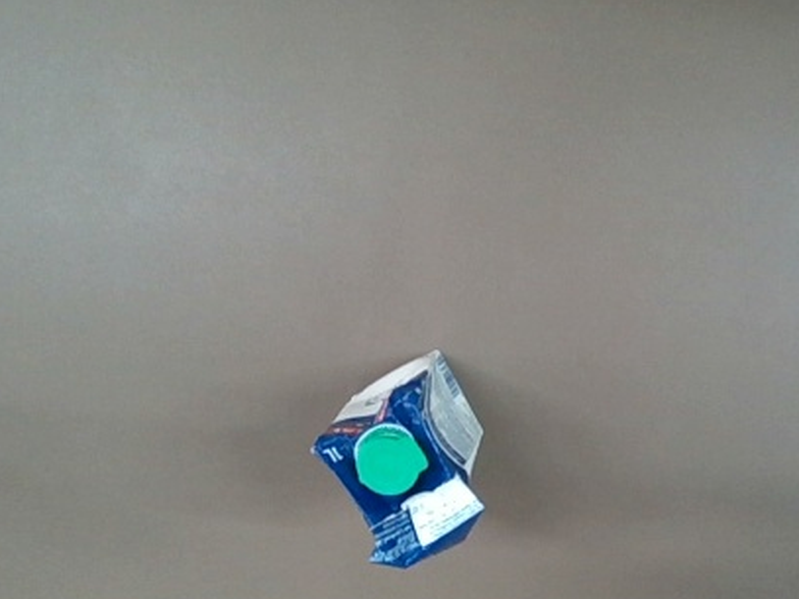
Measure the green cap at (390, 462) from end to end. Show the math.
Real size ≈ 3.3 cm
Edge pixels: (363, 435), (412, 484)
Size in the image = √((412 - 363)² + (484 - 435)²) = 69 px
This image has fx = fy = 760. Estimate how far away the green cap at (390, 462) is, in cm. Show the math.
Distance = focal length × real size / size in the image = 760 × 3.3 / 69 = 36.3 cm
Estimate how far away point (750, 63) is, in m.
0.529
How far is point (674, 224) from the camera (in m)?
0.543
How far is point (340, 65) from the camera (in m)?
0.536
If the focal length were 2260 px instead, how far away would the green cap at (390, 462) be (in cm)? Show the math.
Distance = focal length × real size / size in the image = 2260 × 3.3 / 69 = 108.1 cm
